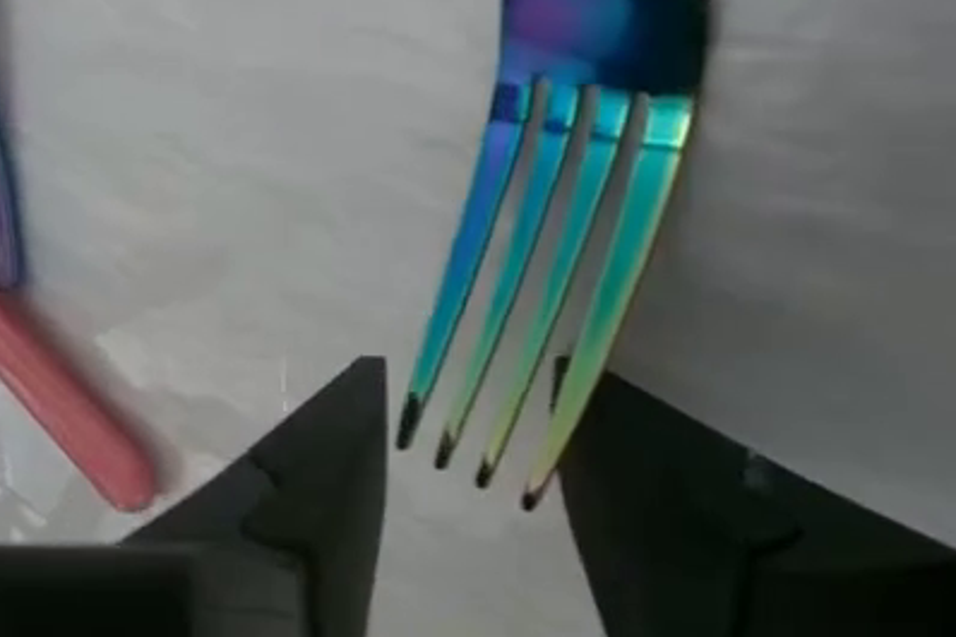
the iridescent fork at [580, 176] observed depth (inches): 3
